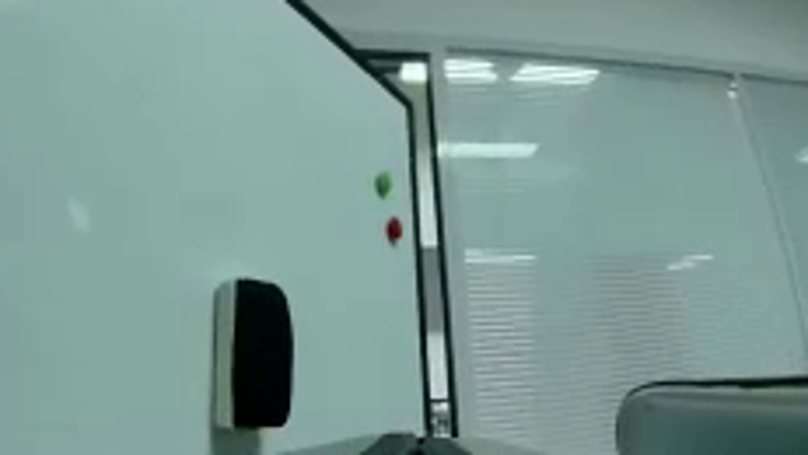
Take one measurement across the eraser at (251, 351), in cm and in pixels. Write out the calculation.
Actual size ≈ 11.1 cm
Edge pixels: (251, 281), (251, 432)
Size in the image = 432 - 281 = 151 px
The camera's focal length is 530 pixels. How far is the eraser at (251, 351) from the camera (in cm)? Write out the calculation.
Depth = focal length · actual size / size in the image = 530 · 11.1 / 151 = 39.0 cm
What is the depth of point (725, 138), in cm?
186.0
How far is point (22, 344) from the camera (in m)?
0.245
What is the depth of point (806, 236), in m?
1.759
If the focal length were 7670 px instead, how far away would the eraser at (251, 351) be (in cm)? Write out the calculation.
Depth = focal length · actual size / size in the image = 7670 · 11.1 / 151 = 563.8 cm
